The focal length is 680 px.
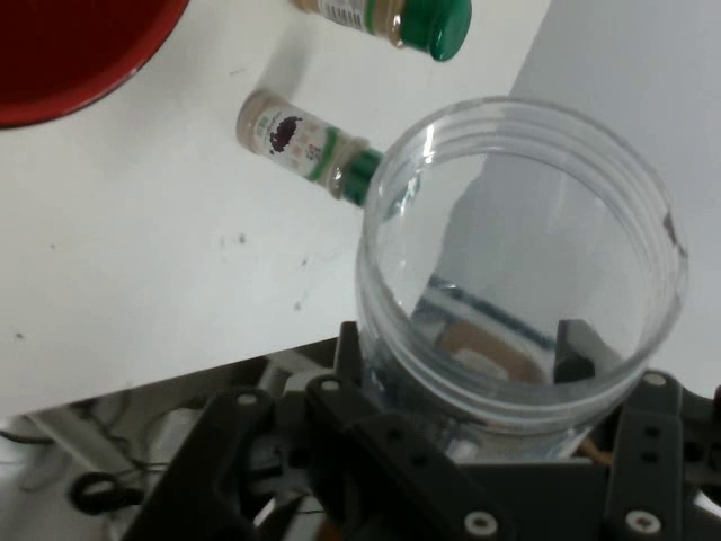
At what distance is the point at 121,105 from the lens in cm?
32.7

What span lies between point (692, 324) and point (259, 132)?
78.8 centimetres

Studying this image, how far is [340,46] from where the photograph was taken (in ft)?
1.493

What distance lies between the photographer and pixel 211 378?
1.576m

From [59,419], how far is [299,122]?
0.669 metres

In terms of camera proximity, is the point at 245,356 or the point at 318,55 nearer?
the point at 318,55

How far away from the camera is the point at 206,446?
0.120m

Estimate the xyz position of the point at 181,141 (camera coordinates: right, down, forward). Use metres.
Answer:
(-0.097, -0.070, 0.372)

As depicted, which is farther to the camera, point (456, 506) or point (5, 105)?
point (5, 105)

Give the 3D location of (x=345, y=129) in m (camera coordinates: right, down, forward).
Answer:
(-0.012, -0.105, 0.507)

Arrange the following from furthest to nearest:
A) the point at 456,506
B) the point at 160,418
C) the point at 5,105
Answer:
1. the point at 160,418
2. the point at 5,105
3. the point at 456,506

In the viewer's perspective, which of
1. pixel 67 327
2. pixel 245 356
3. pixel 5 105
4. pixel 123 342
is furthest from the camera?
pixel 245 356

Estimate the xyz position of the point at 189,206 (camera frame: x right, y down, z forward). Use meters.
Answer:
(-0.101, -0.037, 0.401)

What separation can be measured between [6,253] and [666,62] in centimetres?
82.7

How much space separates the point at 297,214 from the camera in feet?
1.666

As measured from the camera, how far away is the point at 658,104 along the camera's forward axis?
2.934 ft

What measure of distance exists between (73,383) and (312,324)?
0.257 meters

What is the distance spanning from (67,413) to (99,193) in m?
0.652

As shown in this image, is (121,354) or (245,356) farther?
(245,356)

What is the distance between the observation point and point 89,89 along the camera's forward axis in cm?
23.5

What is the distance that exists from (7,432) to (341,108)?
0.937 m

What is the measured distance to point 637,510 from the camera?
0.320 ft

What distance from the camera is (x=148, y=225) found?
1.246 feet
